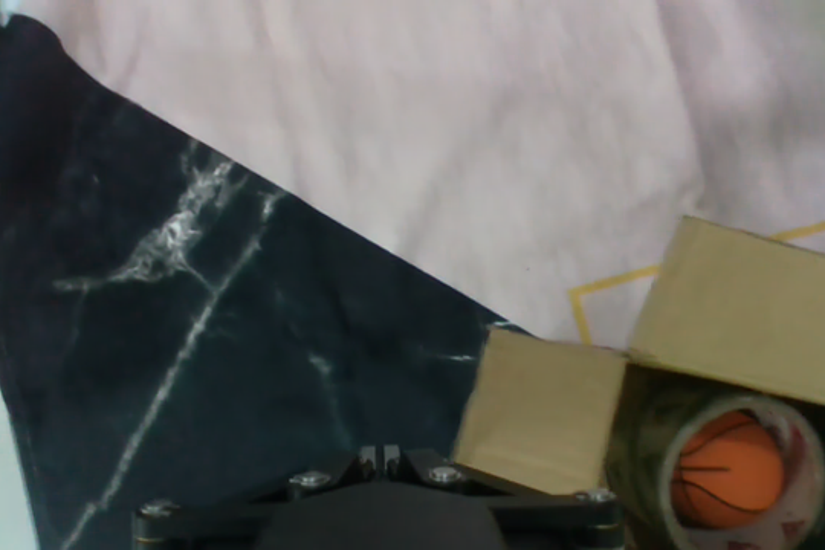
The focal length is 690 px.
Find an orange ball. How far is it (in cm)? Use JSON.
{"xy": [727, 480], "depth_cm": 33.5}
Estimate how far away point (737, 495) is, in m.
0.336
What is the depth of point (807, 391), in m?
0.250
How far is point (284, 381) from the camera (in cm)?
39.1
